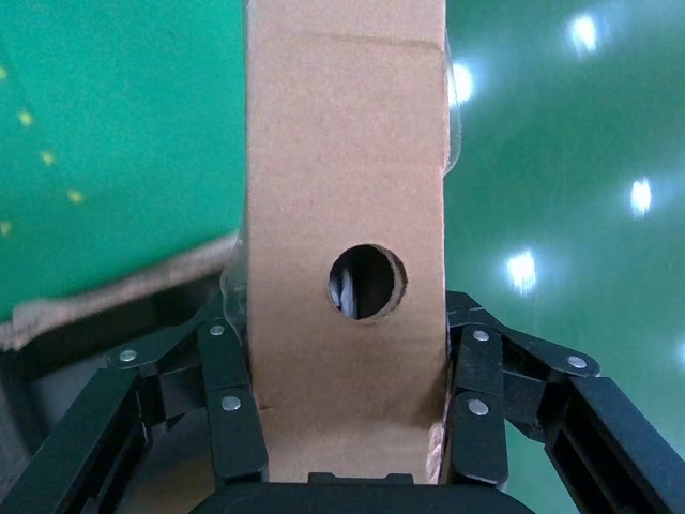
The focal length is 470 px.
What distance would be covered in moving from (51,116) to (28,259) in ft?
0.543

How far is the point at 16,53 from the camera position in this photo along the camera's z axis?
49.7 centimetres

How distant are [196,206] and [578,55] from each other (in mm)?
639

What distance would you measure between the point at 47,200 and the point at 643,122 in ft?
2.877

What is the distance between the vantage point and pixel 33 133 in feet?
1.635

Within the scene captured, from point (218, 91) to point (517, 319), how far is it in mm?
545

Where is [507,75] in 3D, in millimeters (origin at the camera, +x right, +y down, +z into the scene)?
(251, -277, 732)

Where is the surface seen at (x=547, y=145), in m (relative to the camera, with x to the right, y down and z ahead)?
(0.317, -0.174, 0.747)

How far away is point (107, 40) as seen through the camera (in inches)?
21.30

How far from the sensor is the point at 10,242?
47.9cm

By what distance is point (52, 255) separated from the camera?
0.497 meters

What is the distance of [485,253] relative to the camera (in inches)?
28.44

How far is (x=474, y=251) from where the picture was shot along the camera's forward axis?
71.8 centimetres

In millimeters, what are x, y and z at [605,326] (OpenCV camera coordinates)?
(414, 110, 763)

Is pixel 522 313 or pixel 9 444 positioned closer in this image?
pixel 9 444

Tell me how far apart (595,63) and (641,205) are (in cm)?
23.7

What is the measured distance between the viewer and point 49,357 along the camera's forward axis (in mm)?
511

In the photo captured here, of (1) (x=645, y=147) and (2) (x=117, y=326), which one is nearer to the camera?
(2) (x=117, y=326)

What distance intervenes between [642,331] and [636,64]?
43.0cm

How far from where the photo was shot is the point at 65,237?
505 mm
